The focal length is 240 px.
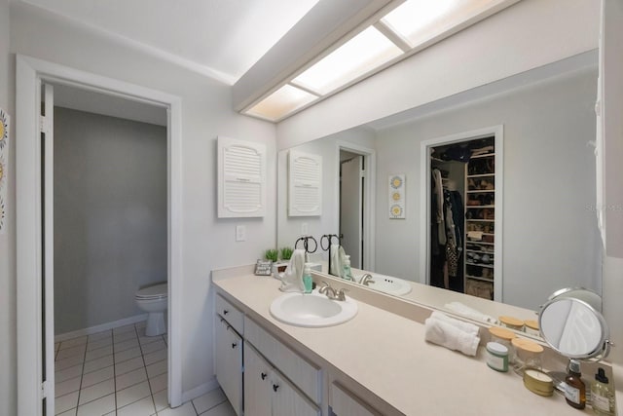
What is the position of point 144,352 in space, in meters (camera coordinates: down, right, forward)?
(1.35, -1.56, 2.26)

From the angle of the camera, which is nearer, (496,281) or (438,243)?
(496,281)

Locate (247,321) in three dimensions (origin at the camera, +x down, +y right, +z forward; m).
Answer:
(0.62, -0.35, 1.32)

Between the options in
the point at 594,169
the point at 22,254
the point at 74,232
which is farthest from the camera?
the point at 74,232

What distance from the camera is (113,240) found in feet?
8.81

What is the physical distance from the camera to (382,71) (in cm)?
130

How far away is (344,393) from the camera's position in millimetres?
778

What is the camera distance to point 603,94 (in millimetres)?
447

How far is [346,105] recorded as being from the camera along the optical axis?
151 cm

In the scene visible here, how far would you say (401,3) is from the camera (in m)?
0.87

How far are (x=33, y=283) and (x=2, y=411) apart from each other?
551 mm

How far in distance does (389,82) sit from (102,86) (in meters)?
1.60

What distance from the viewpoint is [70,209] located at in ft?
8.08

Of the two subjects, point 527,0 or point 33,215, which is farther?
point 33,215

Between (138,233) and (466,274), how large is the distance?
323 cm

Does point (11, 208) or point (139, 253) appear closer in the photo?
point (11, 208)

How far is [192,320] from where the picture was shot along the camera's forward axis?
5.50ft

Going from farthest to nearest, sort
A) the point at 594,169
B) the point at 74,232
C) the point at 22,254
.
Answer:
the point at 74,232, the point at 22,254, the point at 594,169

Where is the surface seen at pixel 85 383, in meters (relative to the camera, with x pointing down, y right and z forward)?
(1.32, -1.70, 1.82)

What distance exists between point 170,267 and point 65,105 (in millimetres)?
2134

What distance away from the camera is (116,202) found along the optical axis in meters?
2.69

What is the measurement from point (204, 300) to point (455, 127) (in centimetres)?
186

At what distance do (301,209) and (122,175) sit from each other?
7.32ft
